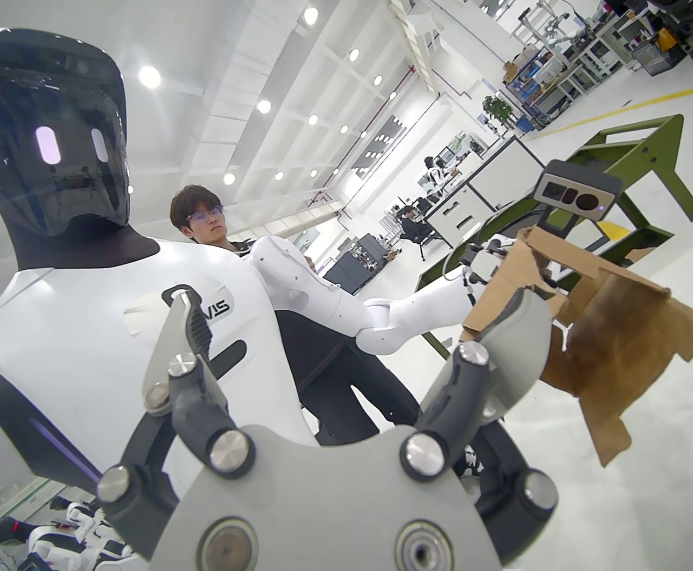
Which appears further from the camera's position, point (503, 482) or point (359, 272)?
point (359, 272)

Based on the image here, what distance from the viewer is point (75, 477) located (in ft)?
0.626

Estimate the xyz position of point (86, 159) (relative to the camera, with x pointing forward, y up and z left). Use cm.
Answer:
(27.2, 12.8, 27.8)

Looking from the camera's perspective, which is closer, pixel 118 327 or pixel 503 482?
pixel 503 482

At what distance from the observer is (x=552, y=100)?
14.868 feet

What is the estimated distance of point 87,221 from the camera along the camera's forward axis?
11.60 inches

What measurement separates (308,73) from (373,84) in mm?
2184

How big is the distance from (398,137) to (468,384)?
23.110 feet

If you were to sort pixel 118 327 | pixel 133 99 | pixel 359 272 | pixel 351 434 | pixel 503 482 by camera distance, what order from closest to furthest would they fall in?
pixel 503 482 < pixel 118 327 < pixel 351 434 < pixel 133 99 < pixel 359 272

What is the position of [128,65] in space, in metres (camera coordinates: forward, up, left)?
(2.646, 2.314, 2.288)

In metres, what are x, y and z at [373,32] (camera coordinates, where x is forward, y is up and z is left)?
(4.722, 4.647, -0.723)

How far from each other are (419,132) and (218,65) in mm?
4454

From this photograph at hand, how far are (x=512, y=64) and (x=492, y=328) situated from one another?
6.850 m

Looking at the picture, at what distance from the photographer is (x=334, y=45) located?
14.344 feet

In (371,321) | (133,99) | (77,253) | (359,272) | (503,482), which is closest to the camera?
(503,482)

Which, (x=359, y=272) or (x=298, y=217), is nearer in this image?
(x=359, y=272)

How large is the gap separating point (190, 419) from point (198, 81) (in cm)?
458.8

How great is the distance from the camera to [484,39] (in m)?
4.663

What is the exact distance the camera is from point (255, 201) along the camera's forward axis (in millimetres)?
5644

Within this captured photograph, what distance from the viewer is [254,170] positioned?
509.1 cm

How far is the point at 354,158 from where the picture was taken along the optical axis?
624.9 centimetres

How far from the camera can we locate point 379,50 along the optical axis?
5205mm

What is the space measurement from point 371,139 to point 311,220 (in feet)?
8.251
